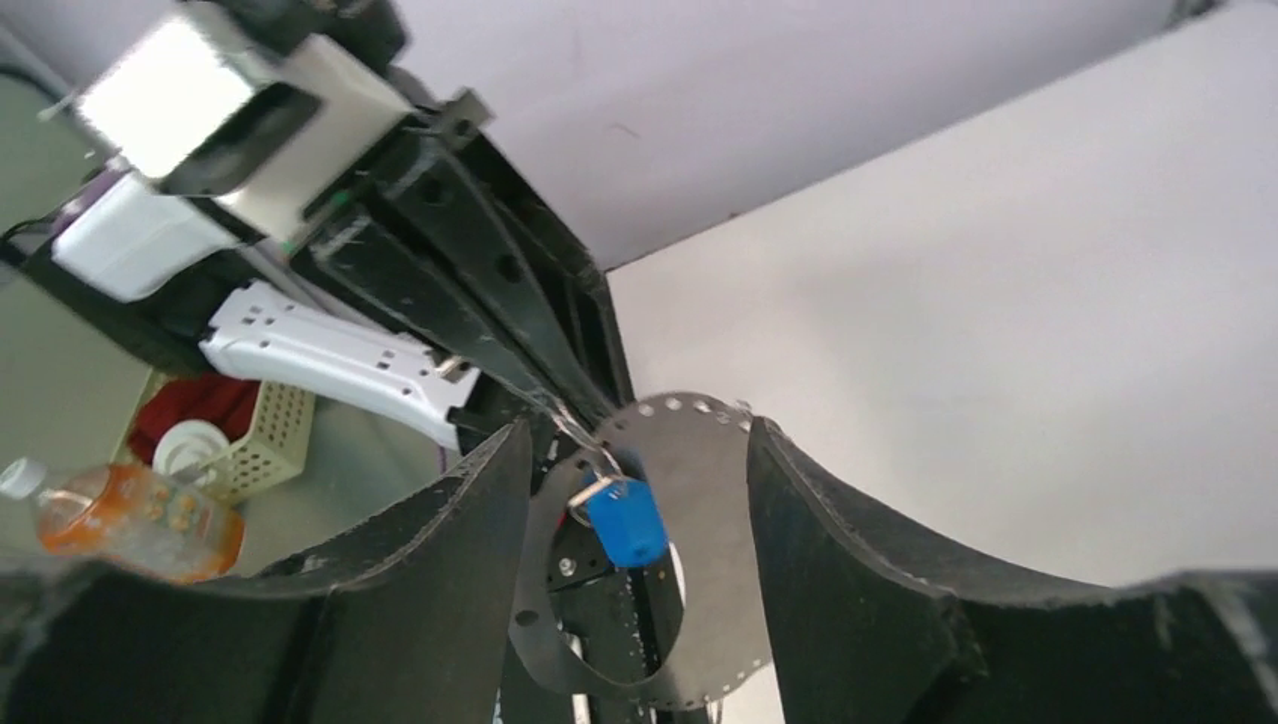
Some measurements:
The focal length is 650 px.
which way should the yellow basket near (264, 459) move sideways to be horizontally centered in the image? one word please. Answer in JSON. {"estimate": "right"}
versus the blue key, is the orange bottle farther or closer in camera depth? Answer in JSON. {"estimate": "farther"}
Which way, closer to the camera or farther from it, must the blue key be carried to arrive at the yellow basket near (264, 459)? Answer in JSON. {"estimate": "farther"}
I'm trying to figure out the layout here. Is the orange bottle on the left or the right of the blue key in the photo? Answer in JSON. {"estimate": "left"}
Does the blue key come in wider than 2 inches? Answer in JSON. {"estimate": false}
